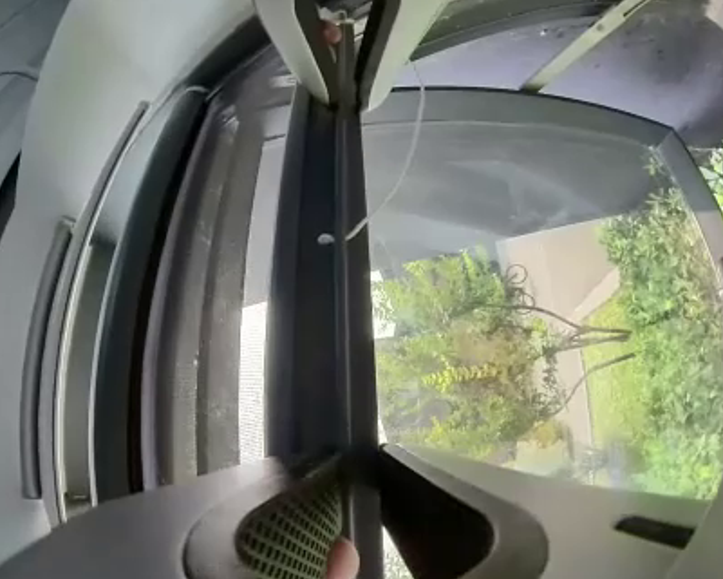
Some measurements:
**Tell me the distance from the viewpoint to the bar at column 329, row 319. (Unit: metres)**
Somewhere near 0.115 metres.

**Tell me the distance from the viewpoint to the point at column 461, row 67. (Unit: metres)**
Somewhere near 0.327 metres.

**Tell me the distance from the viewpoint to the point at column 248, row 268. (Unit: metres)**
Somewhere near 0.319 metres.

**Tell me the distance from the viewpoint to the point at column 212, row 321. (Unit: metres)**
Somewhere near 0.260 metres.

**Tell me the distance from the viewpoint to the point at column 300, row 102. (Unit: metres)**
Somewhere near 0.155 metres.

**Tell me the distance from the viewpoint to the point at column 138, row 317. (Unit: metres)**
Somewhere near 0.209 metres.

